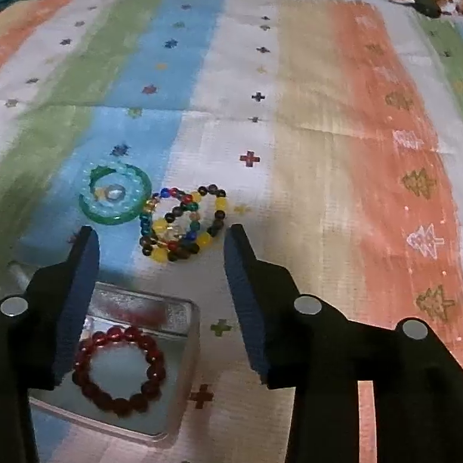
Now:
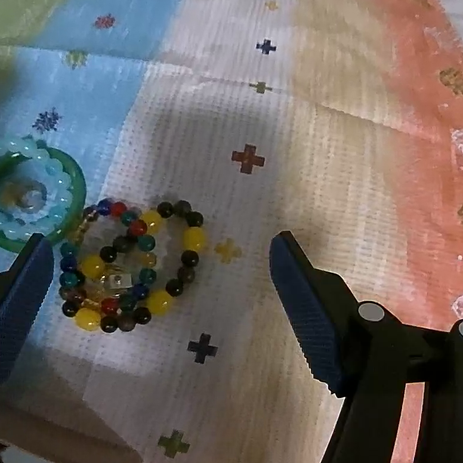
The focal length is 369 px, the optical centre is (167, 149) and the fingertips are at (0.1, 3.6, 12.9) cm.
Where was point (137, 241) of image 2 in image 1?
[187, 208]
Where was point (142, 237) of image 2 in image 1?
[190, 205]
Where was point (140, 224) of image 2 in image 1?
[188, 197]
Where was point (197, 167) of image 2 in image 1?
[220, 167]
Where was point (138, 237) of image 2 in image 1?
[187, 206]
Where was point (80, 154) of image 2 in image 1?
[145, 166]
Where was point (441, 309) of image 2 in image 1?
[397, 241]
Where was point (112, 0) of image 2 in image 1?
[152, 75]
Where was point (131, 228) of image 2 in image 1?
[182, 201]
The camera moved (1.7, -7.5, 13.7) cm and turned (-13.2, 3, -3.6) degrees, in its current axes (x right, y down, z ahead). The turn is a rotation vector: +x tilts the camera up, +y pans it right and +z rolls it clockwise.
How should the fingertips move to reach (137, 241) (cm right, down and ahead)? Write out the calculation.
Match in image 1: (187, 208)
Lens distortion: small
With the camera's turn undone = (187, 208) rotated by (13.2, -3, 3.6) degrees = (166, 123)
Parallax in y = 123 − 241 = -118 px
Pixels from centre = 123 − 149 = -26 px
Depth = (focal length × move down − pixels from centre × move ahead) / parallax = (369 × (-7.5) − (-26) × 13.7) / (-118) = (-2767.5 − (-356.2)) / (-118) = -2411.3 / (-118) = 20.4 cm
Right of the camera = (x − centre x) × depth / focal length = (137 − 167) × 20.4 / 369 = -1.7 cm
Down from the camera = (y − centre y) × depth / focal length = (241 − 149) × 20.4 / 369 = 5.1 cm
From the fingertips = (right, down, depth) − fingertips = (-1.7, 5.1, 20.4) − (0.1, 3.6, 12.9) = (-1.8, 1.5, 7.5) cm
Is that point where the fingertips would close? no
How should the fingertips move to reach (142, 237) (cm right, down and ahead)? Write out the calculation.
Match in image 1: (190, 205)
Lens distortion: small
With the camera's turn undone = (190, 205) rotated by (13.2, -3, 3.6) degrees = (170, 120)
Parallax in y = 120 − 237 = -117 px
Pixels from centre = 120 − 149 = -29 px
Depth = (focal length × move down − pixels from centre × move ahead) / parallax = (369 × (-7.5) − (-29) × 13.7) / (-117) = (-2767.5 − (-397.3)) / (-117) = -2370.2 / (-117) = 20.3 cm
Right of the camera ≈ -1.4 cm
Down from the camera ≈ 5.0 cm
From the fingertips = (right, down, depth) − fingertips = (-1.4, 5.0, 20.3) − (0.1, 3.6, 12.9) = (-1.5, 1.4, 7.4) cm
Is that point where the fingertips would close? no
